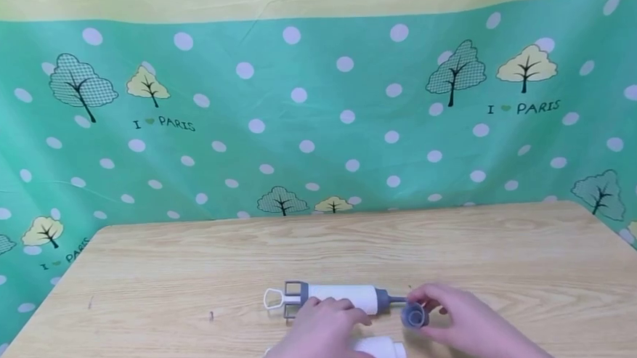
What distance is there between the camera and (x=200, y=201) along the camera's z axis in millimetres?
696

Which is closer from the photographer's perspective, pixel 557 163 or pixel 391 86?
pixel 391 86

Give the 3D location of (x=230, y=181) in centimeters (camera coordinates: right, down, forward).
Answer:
(-17.3, 0.6, 65.1)

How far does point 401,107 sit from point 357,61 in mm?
122

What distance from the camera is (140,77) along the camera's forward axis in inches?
20.29

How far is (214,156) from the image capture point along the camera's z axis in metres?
0.61

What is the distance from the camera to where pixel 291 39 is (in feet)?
1.59

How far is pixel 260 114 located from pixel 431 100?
291 mm

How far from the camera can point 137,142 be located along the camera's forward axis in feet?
1.88

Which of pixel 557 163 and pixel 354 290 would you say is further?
pixel 557 163

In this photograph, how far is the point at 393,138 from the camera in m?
0.62

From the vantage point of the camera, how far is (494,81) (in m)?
0.58

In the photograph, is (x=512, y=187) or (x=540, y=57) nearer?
(x=540, y=57)

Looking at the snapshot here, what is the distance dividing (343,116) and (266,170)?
176mm

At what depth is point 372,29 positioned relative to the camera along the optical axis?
0.48 meters

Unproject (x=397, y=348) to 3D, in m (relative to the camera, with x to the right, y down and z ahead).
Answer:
(0.095, 0.231, 0.451)

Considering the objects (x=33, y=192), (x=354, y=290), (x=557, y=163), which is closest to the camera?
(x=354, y=290)

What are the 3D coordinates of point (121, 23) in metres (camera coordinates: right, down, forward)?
(-0.289, -0.253, 0.455)

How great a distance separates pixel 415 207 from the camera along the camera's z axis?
71.3 centimetres

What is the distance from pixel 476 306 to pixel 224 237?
1.496 ft

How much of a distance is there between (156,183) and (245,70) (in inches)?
12.50

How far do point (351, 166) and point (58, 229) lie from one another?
0.57 meters

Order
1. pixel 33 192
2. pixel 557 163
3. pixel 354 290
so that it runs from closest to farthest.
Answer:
pixel 354 290
pixel 33 192
pixel 557 163
